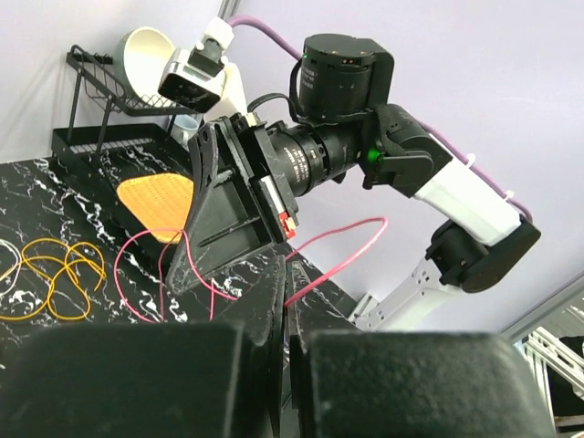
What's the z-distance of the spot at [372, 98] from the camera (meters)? 0.292 meters
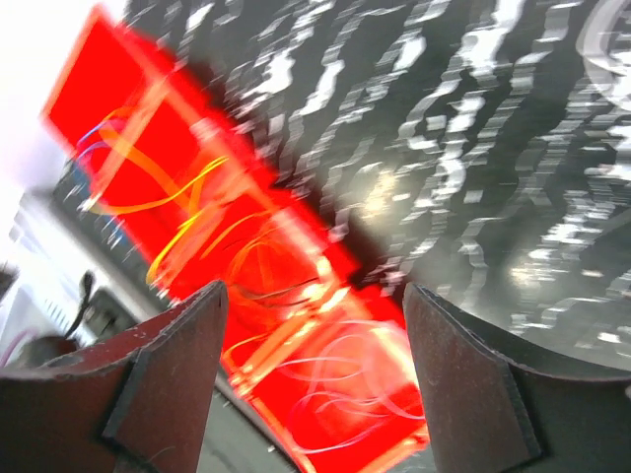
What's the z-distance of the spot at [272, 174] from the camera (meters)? 0.391 meters
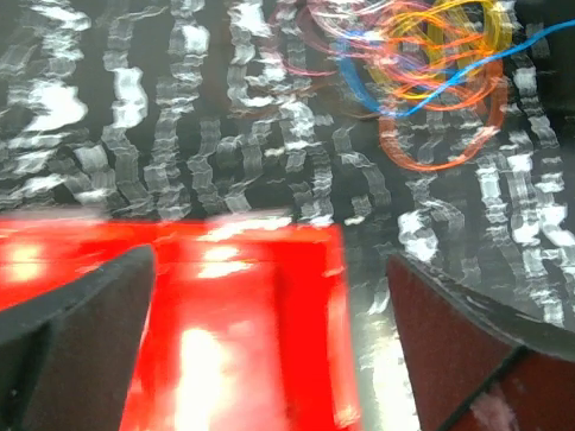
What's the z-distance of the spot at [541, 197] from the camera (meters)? 0.478 meters
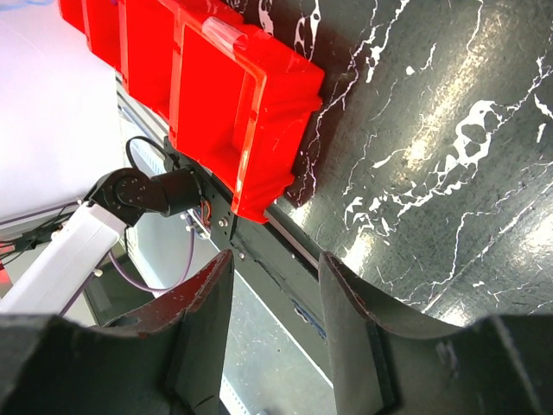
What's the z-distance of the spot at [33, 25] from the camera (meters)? 0.519 meters
